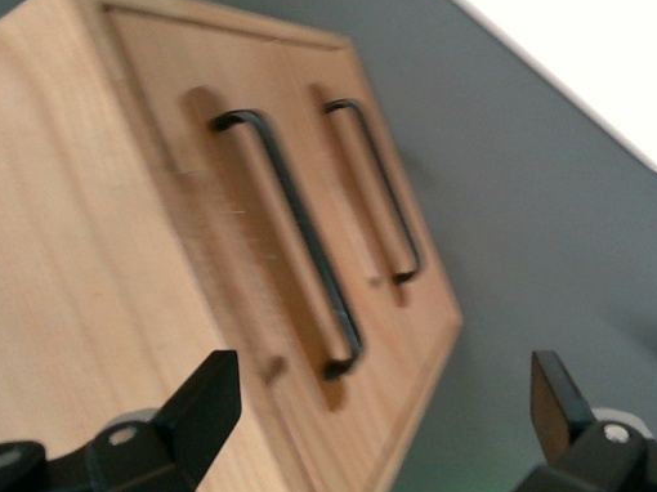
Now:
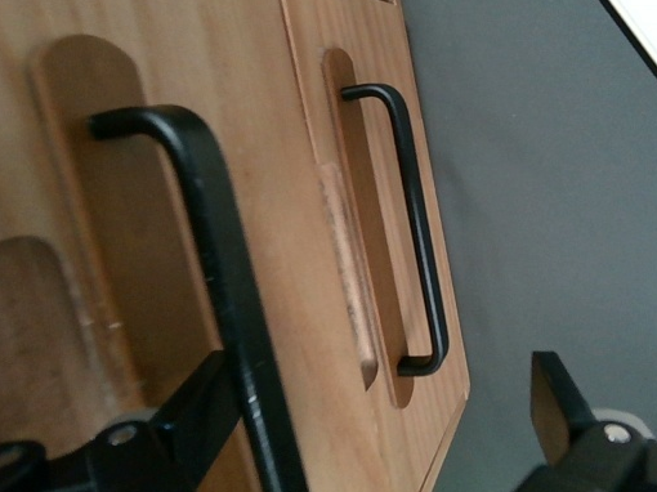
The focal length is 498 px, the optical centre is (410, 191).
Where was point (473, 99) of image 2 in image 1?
[419, 105]
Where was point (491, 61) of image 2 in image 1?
[425, 76]
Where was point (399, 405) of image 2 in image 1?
[401, 305]
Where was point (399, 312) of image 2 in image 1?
[391, 250]
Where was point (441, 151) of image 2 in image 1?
[405, 147]
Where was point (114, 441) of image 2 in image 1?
on the gripper
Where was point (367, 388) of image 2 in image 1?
[375, 289]
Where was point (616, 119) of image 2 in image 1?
[517, 98]
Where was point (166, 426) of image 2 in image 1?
on the gripper
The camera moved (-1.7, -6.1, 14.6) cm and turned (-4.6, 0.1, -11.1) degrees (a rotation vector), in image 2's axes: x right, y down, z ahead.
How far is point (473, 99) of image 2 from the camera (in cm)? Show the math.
In image 1: (419, 105)
Lens distortion: small
Without the rotation = (419, 105) rotated by (4.6, -0.1, 11.1) degrees = (439, 67)
Parallax in x = 439 - 473 = -34 px
Pixels from centre = 439 - 410 = 29 px
Depth = (focal length * move right - pixels from centre * move ahead) / parallax = (498 * (-1.7) - 29 * 14.6) / (-34) = (-846.6 - 423.4) / (-34) = -1270 / (-34) = 37.4 cm
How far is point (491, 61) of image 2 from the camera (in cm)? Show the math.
In image 1: (425, 76)
Lens distortion: small
Without the rotation = (425, 76) rotated by (4.6, -0.1, 11.1) degrees = (451, 38)
Parallax in x = 451 - 491 = -40 px
Pixels from centre = 451 - 410 = 41 px
Depth = (focal length * move right - pixels from centre * move ahead) / parallax = (498 * (-1.7) - 41 * 14.6) / (-40) = (-846.6 - 598.6) / (-40) = -1445.2 / (-40) = 36.1 cm
